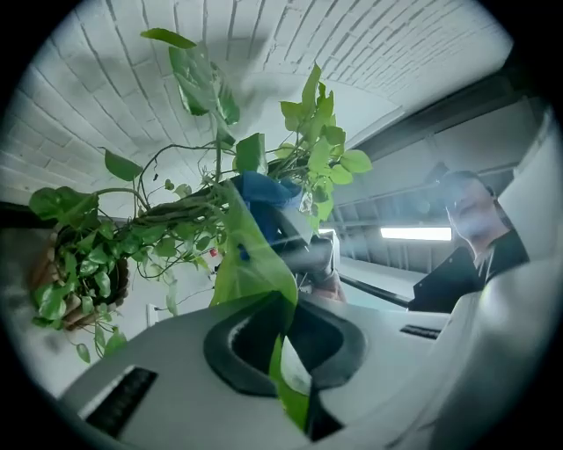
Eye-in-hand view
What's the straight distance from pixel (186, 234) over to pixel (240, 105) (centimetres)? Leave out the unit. 56
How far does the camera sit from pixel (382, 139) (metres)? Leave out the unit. 1.61
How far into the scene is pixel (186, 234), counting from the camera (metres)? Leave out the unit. 0.39
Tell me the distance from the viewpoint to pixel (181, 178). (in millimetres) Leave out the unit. 767
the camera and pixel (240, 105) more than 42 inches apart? No.
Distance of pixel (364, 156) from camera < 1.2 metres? Yes.
